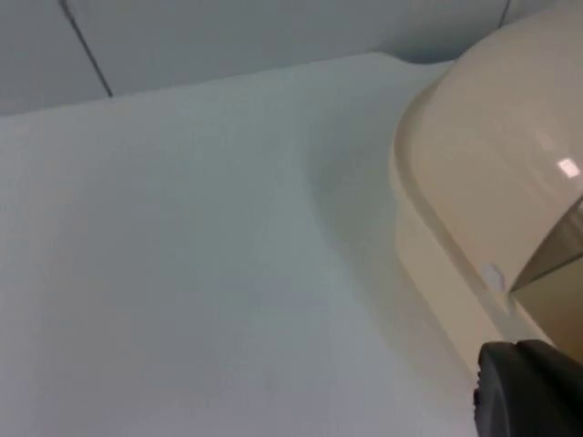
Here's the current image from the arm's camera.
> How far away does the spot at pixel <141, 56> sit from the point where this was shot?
52.3 cm.
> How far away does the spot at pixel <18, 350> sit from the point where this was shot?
45.1 cm.
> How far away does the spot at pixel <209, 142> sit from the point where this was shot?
53.2 cm.
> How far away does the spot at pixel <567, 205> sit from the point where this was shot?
24.0 cm.
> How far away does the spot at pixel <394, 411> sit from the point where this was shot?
41.4 cm.
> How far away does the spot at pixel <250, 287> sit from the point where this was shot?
46.4 cm.
